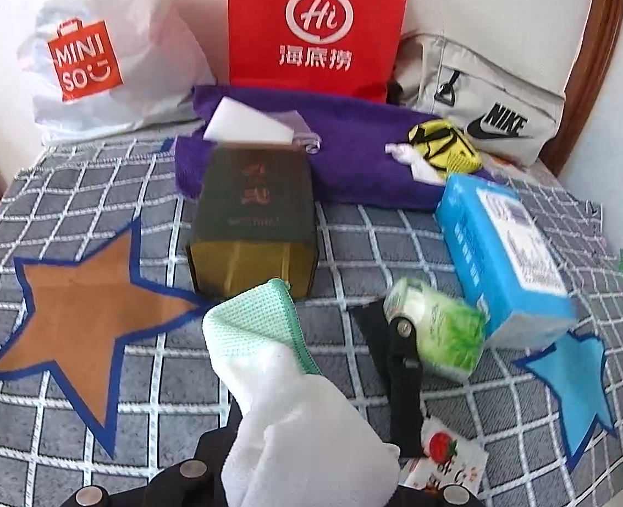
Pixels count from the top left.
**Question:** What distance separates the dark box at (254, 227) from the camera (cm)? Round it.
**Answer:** 20cm

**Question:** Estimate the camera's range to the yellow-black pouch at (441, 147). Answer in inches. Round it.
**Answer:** 16in

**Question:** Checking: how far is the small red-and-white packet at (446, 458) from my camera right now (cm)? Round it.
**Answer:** 17cm

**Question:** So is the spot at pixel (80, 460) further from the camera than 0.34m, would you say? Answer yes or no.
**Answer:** No

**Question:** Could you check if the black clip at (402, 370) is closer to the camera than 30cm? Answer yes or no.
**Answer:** Yes

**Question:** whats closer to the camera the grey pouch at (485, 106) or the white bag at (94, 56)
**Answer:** The white bag

